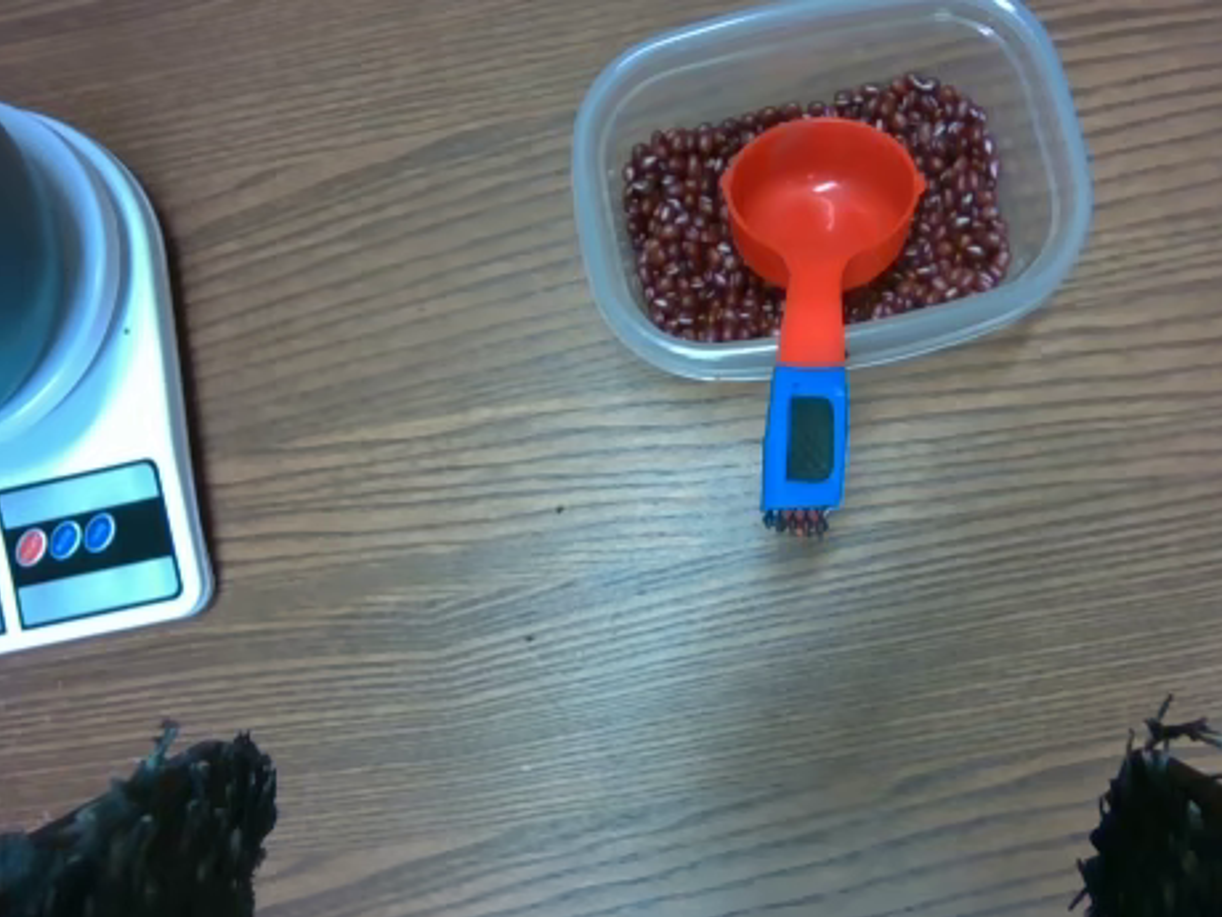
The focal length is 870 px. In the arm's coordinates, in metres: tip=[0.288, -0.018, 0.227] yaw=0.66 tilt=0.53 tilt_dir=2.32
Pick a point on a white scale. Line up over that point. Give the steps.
White scale: at (25, 532)
Going straight down, the gripper lands at: (727, 630)
Gap right in the image ≈ -0.274 m
Gap up in the image ≈ 0.035 m
Image right, in the arm's axes = (cos(yaw), sin(yaw)) = (cos(0.66), sin(0.66)) = (0.790, 0.613)
Image up, in the arm's axes = (-sin(yaw), cos(yaw)) = (-0.613, 0.790)
Move = gap right × image right + gap up × image up = -0.274 × (0.790, 0.613) + 0.035 × (-0.613, 0.790) = (-0.238, -0.140) m
New position = tip + move = (0.288, -0.018) + (-0.238, -0.140) = (0.050, -0.158) m
Length of the move = √((-0.238)² + (-0.140)²) = 0.276 m
Lined up to begin with (within 0.02 m)? 0.276 ≥ 0.02, so no
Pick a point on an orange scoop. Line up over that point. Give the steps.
Orange scoop: at (822, 182)
Going straight down, the gripper lands at: (727, 630)
Gap right in the image ≈ 0.035 m
Gap up in the image ≈ 0.165 m
Image right, in the arm's axes = (cos(yaw), sin(yaw)) = (cos(0.66), sin(0.66)) = (0.790, 0.613)
Image up, in the arm's axes = (-sin(yaw), cos(yaw)) = (-0.613, 0.790)
Move = gap right × image right + gap up × image up = 0.035 × (0.790, 0.613) + 0.165 × (-0.613, 0.790) = (-0.073, 0.152) m
New position = tip + move = (0.288, -0.018) + (-0.073, 0.152) = (0.215, 0.134) m
Length of the move = √((-0.073)² + 0.152²) = 0.169 m
Lined up to begin with (within 0.02 m)? 0.169 ≥ 0.02, so no
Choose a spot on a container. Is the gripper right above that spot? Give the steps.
Container: at (787, 51)
Going straight down, the gripper lands at: (727, 630)
Gap right in the image ≈ 0.020 m
Gap up in the image ≈ 0.197 m
Image right, in the arm's axes = (cos(yaw), sin(yaw)) = (cos(0.66), sin(0.66)) = (0.790, 0.613)
Image up, in the arm's axes = (-sin(yaw), cos(yaw)) = (-0.613, 0.790)
Move = gap right × image right + gap up × image up = 0.020 × (0.790, 0.613) + 0.197 × (-0.613, 0.790) = (-0.105, 0.168) m
New position = tip + move = (0.288, -0.018) + (-0.105, 0.168) = (0.183, 0.150) m
Length of the move = √((-0.105)² + 0.168²) = 0.198 m
Lined up (within 0.02 m)? 0.198 ≥ 0.02, so no
